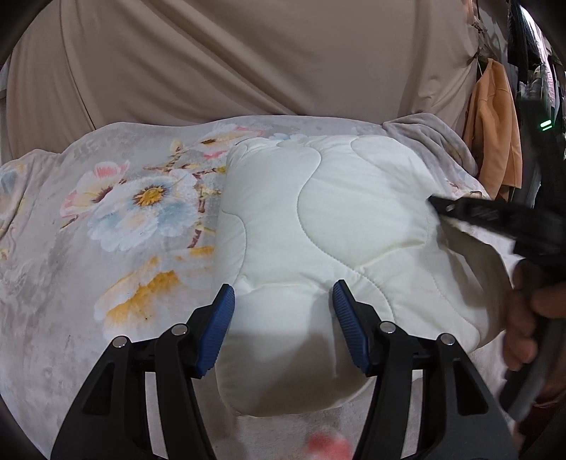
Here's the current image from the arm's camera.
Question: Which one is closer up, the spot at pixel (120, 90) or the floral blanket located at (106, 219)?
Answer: floral blanket located at (106, 219)

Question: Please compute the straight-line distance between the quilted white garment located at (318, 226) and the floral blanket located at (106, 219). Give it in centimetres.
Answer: 36.3

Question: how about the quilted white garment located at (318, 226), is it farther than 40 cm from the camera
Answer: No.

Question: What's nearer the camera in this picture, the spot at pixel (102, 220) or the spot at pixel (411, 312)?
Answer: spot at pixel (411, 312)

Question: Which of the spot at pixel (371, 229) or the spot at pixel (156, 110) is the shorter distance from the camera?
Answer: spot at pixel (371, 229)

